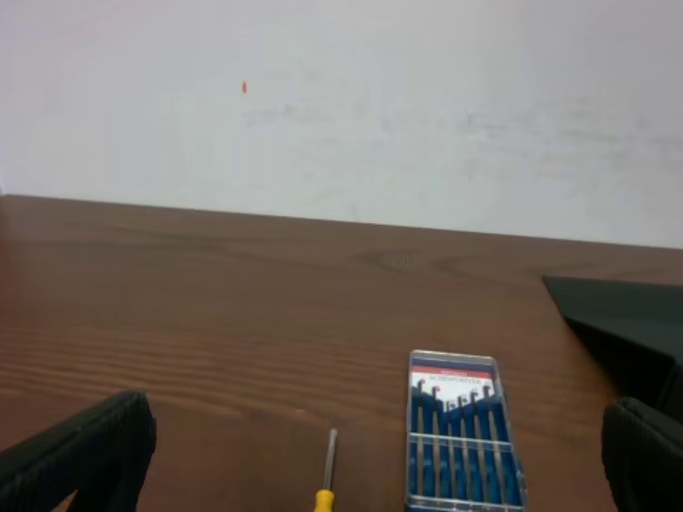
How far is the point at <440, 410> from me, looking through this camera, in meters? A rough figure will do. Approximately 0.32 m.
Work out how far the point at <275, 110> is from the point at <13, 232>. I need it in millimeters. 354 mm or so.
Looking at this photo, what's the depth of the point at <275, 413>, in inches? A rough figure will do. That's 13 in.
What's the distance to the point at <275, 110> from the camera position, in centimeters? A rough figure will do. It's roughly 58 cm from the lens.
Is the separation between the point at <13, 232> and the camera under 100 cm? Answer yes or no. yes
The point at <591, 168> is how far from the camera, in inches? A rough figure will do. 22 in from the camera.
